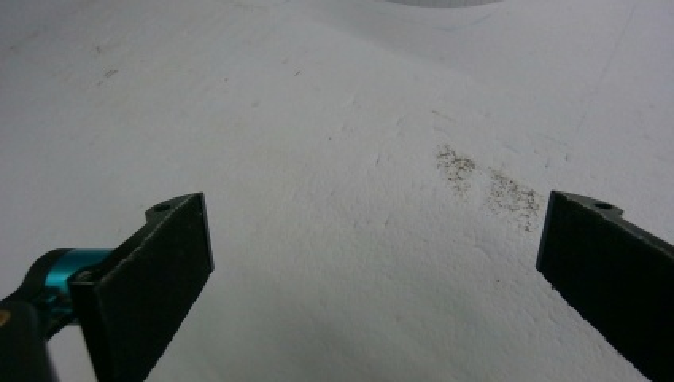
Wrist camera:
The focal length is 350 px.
Work out which of the point at (x=53, y=124) and the point at (x=102, y=35) is closer to the camera. Use a full sentence. In the comparison between the point at (x=53, y=124) and the point at (x=102, y=35), the closer to the camera is the point at (x=53, y=124).
How much distance lies between the point at (x=102, y=35) and the point at (x=53, y=124), point to point? Use a full sentence. The real-world distance between the point at (x=102, y=35) and the point at (x=53, y=124) is approximately 8.7 centimeters.
What's the depth of the point at (x=369, y=91) in this frame? Use a full sentence. The distance between the lens and the point at (x=369, y=91) is 19.3 centimeters.
Identify whichever of the point at (x=26, y=142) and the point at (x=671, y=121) lies farther from the camera. Use a full sentence. Ranking the point at (x=26, y=142) and the point at (x=671, y=121) by depth, the farther comes out as the point at (x=26, y=142).
Depth of the point at (x=275, y=241) from the viewer? Use a full sentence. From where the picture was taken, the point at (x=275, y=241) is about 15.1 centimeters away.
Estimate the real-world distance between the point at (x=369, y=91) and the point at (x=26, y=142). Reply in plain English. Straight-line distance, the point at (x=369, y=91) to the point at (x=26, y=142): 20.1 centimeters.
I need the actual distance from the point at (x=275, y=241) to the point at (x=671, y=121), not the on-screen one. Use a full sentence. The distance separating the point at (x=275, y=241) and the point at (x=671, y=121) is roughly 19.4 centimeters.
